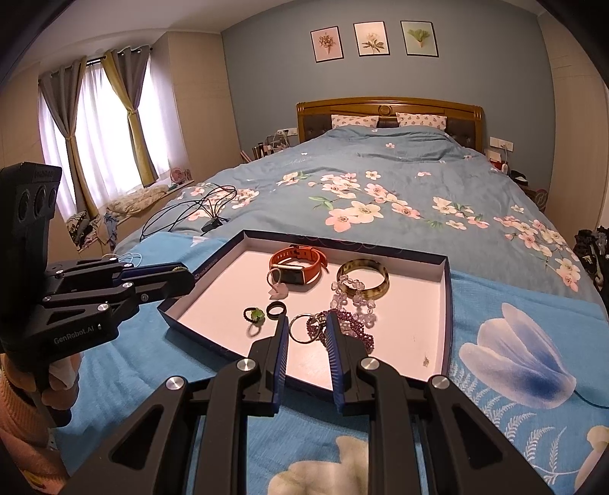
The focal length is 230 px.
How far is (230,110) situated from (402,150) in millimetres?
2214

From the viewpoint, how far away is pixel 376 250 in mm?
280

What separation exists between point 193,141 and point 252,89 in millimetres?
934

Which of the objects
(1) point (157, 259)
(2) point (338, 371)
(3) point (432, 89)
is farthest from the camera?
(3) point (432, 89)

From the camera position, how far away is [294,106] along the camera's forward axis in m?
2.082

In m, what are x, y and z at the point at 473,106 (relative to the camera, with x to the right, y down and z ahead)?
(1.437, -1.345, 1.262)

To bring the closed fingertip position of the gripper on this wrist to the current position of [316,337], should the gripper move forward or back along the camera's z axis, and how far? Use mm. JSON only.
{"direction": "forward", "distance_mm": 90}

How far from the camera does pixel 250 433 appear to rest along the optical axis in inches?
5.76

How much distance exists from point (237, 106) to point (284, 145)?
2.966ft

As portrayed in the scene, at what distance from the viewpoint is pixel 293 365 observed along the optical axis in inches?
7.78

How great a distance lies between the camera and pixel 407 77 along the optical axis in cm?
143.2

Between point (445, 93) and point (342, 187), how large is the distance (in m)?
1.805

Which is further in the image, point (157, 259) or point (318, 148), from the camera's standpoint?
point (318, 148)

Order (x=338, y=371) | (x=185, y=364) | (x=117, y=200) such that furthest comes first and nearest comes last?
(x=117, y=200), (x=185, y=364), (x=338, y=371)

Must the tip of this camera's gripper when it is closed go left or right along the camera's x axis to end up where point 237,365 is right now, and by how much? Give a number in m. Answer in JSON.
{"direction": "left", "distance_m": 0.026}

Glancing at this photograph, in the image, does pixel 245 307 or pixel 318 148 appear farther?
pixel 318 148

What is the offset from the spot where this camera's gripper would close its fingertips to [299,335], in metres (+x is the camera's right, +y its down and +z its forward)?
(-0.007, 0.034, 0.095)

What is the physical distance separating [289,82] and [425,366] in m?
2.683

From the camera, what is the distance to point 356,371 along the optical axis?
78 millimetres

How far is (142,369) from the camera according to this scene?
0.642 ft

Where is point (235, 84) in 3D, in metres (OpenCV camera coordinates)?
(-0.864, -2.198, 2.152)

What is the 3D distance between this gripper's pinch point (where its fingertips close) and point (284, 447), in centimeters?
10.3

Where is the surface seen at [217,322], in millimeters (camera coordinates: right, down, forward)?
(-101, 67, 249)

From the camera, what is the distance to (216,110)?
218.4cm

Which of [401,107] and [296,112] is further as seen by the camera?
[296,112]

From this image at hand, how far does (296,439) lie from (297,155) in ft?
4.842

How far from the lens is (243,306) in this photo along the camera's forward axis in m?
0.266
